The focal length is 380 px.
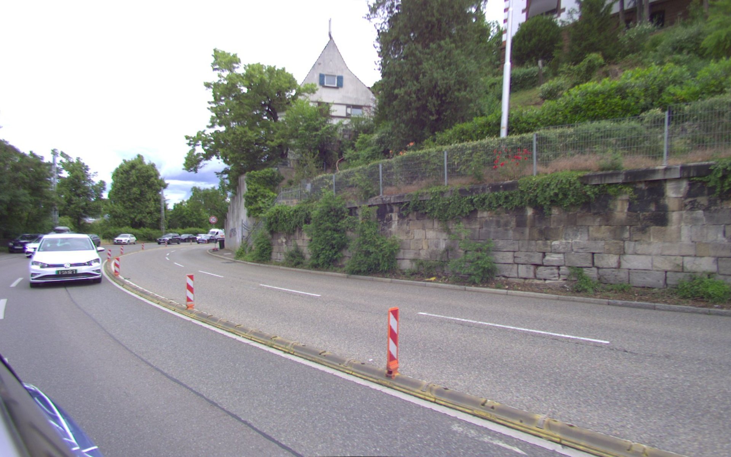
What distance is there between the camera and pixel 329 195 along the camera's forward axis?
14297 mm

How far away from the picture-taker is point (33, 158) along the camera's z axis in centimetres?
3211

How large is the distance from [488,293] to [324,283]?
17.2 feet

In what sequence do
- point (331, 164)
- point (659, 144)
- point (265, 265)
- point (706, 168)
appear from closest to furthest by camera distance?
point (706, 168) → point (659, 144) → point (265, 265) → point (331, 164)

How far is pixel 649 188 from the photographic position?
773 centimetres

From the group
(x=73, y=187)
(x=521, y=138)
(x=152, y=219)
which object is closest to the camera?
(x=521, y=138)

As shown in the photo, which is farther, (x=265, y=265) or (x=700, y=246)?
(x=265, y=265)

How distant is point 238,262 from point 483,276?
1583cm

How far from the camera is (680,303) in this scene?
7.20 m

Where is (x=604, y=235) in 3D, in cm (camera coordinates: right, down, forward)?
(532, 17, 828)

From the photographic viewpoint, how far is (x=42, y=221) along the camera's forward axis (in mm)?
34476

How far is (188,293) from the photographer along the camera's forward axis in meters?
10.5

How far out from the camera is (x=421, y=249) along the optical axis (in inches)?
455

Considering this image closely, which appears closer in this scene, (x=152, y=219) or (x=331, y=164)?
(x=331, y=164)

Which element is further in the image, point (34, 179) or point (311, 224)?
point (34, 179)

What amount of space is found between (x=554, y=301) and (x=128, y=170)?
70.5 metres

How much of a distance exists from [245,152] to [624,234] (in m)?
28.3

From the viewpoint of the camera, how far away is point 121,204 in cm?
6227

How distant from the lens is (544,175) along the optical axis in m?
9.25

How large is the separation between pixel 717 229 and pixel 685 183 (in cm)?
99

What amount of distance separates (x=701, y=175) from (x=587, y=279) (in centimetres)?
281

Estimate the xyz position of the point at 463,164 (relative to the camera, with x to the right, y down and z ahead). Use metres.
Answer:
(3.06, -1.79, 11.20)

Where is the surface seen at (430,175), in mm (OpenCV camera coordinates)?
(2241, -1605, 12079)
